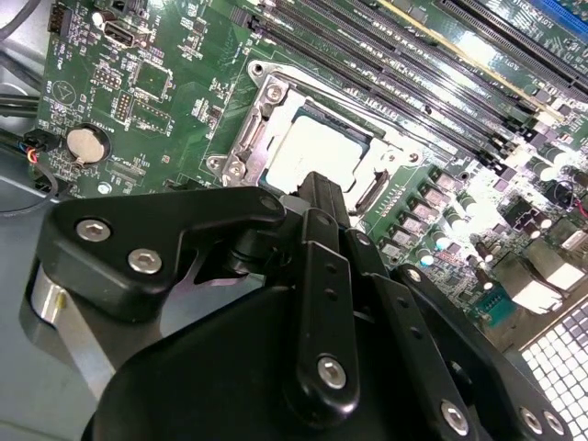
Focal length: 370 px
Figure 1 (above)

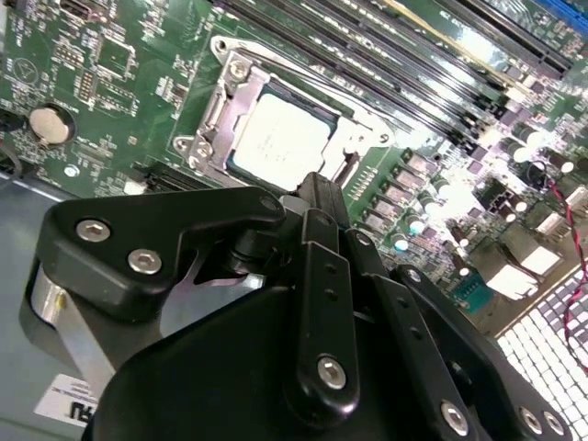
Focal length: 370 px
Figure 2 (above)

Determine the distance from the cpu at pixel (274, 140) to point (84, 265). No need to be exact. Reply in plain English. Straight line: 135 mm.
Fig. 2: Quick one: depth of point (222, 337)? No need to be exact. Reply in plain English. Depth: 68 mm.
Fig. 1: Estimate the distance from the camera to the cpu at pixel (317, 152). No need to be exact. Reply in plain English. About 190 mm.
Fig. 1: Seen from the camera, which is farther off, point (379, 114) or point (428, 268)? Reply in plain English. Point (428, 268) lies farther out.
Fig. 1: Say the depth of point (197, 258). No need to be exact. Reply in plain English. Point (197, 258) sits about 97 mm away.
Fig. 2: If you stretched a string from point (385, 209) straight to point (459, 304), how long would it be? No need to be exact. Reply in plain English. Approximately 95 mm.
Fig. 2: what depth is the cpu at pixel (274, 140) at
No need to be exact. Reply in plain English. Maybe 188 mm.
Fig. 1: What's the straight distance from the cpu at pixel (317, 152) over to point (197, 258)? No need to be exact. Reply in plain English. The distance is about 110 mm.
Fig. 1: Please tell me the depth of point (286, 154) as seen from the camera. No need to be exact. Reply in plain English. About 192 mm from the camera.
